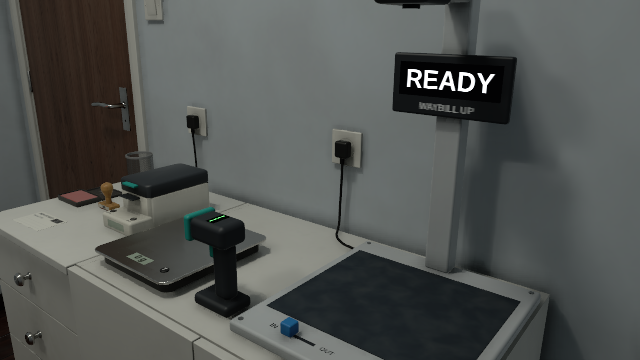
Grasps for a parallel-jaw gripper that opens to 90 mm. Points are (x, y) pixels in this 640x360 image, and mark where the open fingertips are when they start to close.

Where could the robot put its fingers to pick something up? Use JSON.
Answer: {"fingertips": [[275, 335], [303, 327]]}

